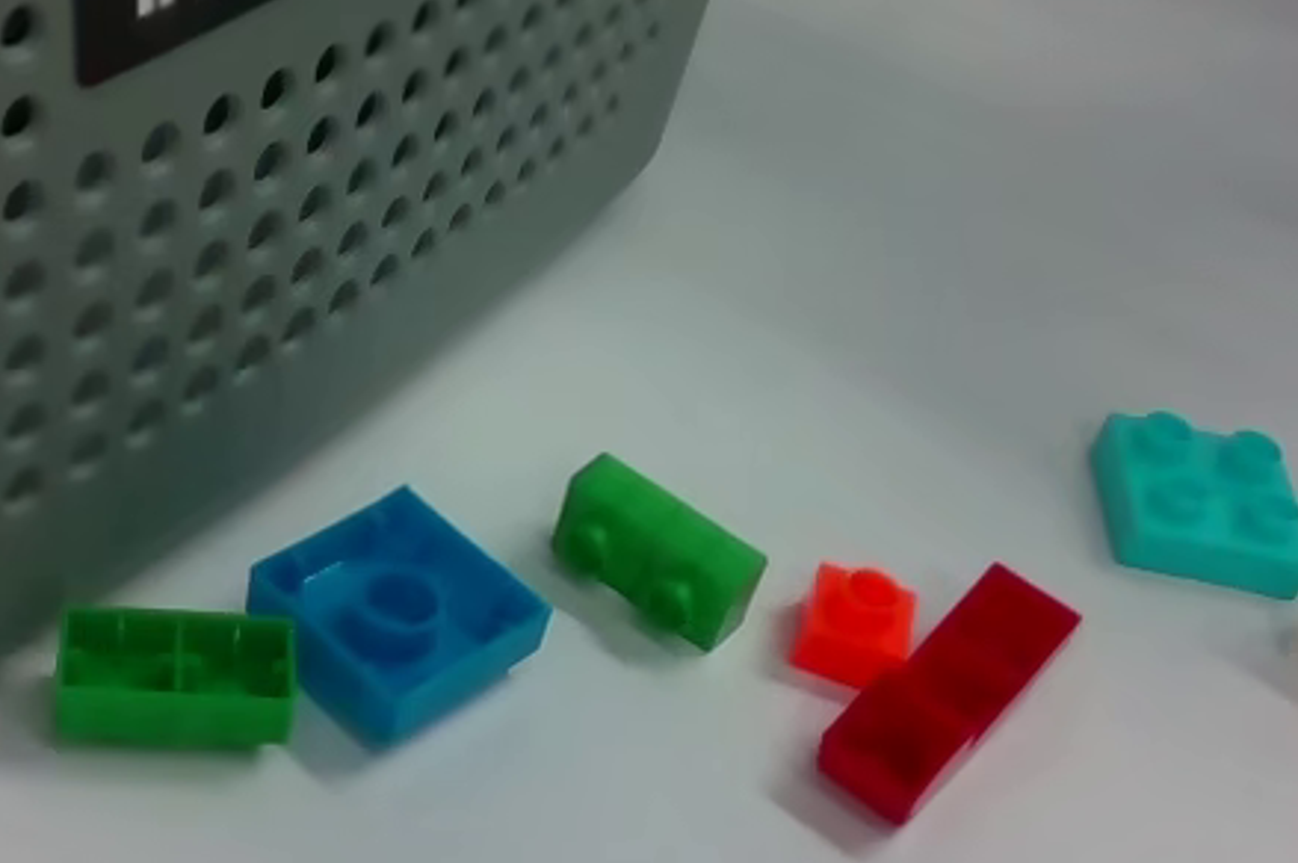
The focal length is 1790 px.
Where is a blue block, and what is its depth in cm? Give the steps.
Location: (412, 619)
Edge pixels: (300, 677), (479, 551)
Apparent size = sqrt((479 - 300)^2 + (677 - 551)^2) = 219 px
Actual size ≈ 3.4 cm
Depth = focal length * actual size / apparent size = 1790 * 3.4 / 219 = 27.8 cm
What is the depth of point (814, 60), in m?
0.428
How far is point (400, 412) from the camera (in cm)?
30.9
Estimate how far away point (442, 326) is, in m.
0.303
